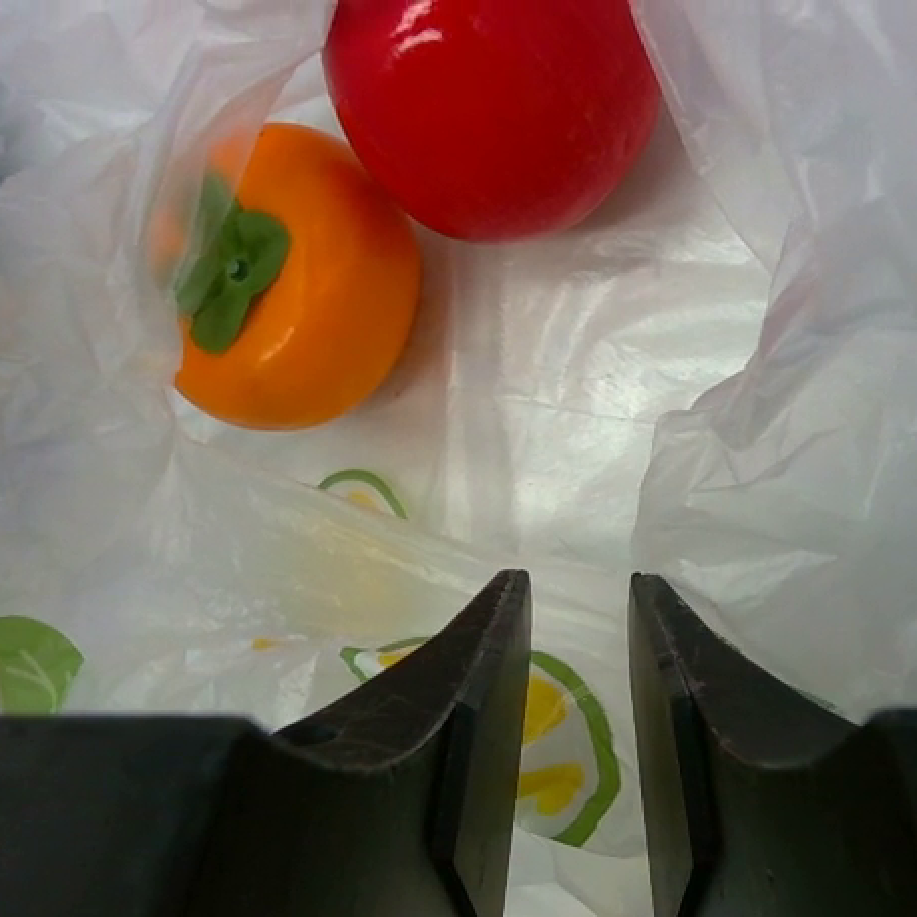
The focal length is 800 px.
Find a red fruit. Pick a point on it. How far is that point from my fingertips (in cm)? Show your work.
Where the fingertips would meet: pixel (578, 590), depth ≈ 14.9 cm
Red fruit: pixel (489, 101), depth ≈ 16.7 cm
Ahead = object depth - fingertip depth = 16.7 - 14.9 = 1.8 cm
Right of the fingertips ≈ -1.9 cm
Down from the fingertips ≈ -10.1 cm
Straight-line distance = √(ahead² + right² + down²) = √(1.8² + (-1.9)² + (-10.1)²) = 10.4 cm
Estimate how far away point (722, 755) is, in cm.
6.4
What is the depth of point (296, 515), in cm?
26.6
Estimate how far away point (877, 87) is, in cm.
17.5
